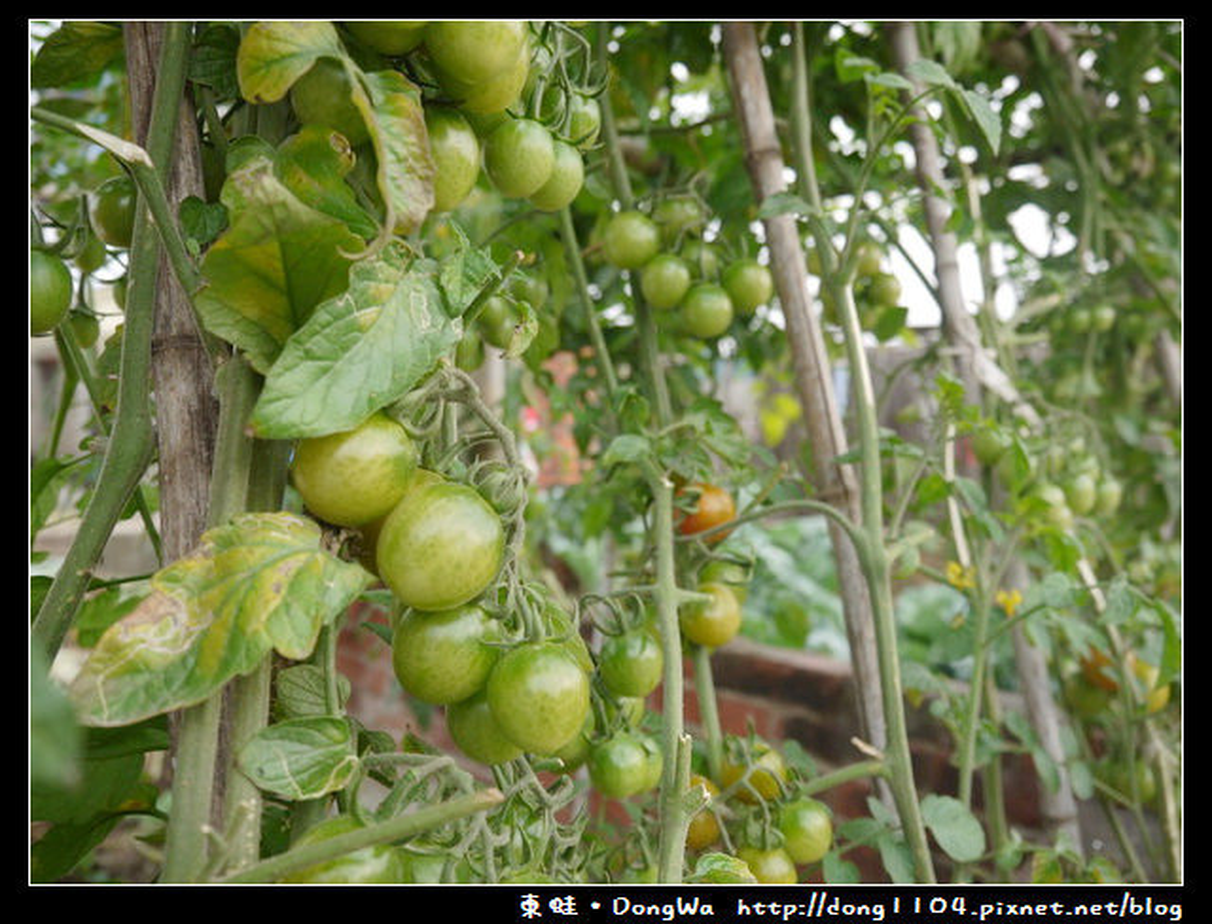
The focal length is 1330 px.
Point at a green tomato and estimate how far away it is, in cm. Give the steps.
Pixel: (440, 546)
Endpoints: (396, 597), (483, 498)
Size in the image = √((483 − 396)² + (597 − 498)²) = 132 px
Real size ≈ 3.0 cm
Distance = focal length × real size / size in the image = 1330 × 3.0 / 132 = 30.2 cm
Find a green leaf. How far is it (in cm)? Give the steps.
Pixel: (216, 620)
Endpoints: (76, 707), (326, 551)
Size in the image = √((326 − 76)² + (707 − 551)²) = 295 px
Real size ≈ 6.2 cm
Distance = focal length × real size / size in the image = 1330 × 6.2 / 295 = 28.0 cm
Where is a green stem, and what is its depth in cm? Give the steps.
Pixel: (133, 373)
Endpoints: (53, 652), (190, 27)
Size in the image = √((190 − 53)² + (652 − 27)²) = 640 px
Real size ≈ 15.1 cm
Distance = focal length × real size / size in the image = 1330 × 15.1 / 640 = 31.4 cm
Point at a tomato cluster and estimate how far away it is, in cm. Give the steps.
Pixel: (472, 106)
Endpoints: (320, 61), (589, 144)
Size in the image = √((589 − 320)² + (144 − 61)²) = 282 px
Real size ≈ 7.0 cm
Distance = focal length × real size / size in the image = 1330 × 7.0 / 282 = 33.0 cm
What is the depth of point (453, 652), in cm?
32.6
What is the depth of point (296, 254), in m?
0.298
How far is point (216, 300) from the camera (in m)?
0.296
